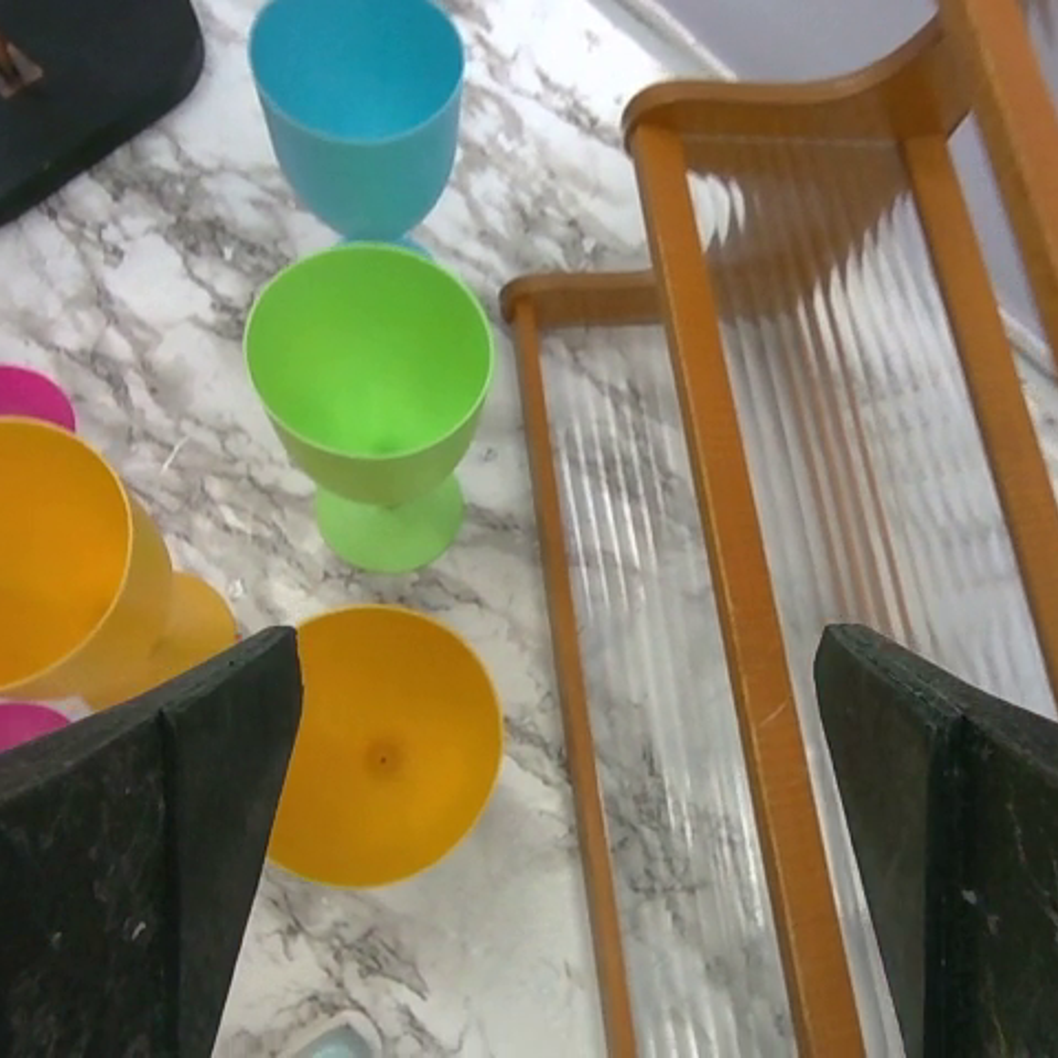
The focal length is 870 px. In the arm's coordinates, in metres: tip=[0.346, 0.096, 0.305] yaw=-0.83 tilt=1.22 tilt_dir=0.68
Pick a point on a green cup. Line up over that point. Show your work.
Green cup: at (366, 342)
Going straight down, the gripper lands at: (493, 730)
Offset right in the picture ~ -0.054 m
Offset up in the picture ~ 0.156 m
Picture right, in the arm's axes = (cos(yaw), sin(yaw)) = (cos(-0.83), sin(-0.83)) = (0.675, -0.738)
Picture up, in the arm's axes = (-sin(yaw), cos(yaw)) = (0.738, 0.675)
Move = offset right * picture right + offset up * picture up = -0.054 * (0.675, -0.738) + 0.156 * (0.738, 0.675) = (0.079, 0.145) m
Goal = tip + move = (0.346, 0.096) + (0.079, 0.145) = (0.425, 0.241) m
Length of the move = sqrt(0.079**2 + 0.145**2) = 0.165 m
Lined up before the move (within 0.02 m)? 0.165 >= 0.02, so no
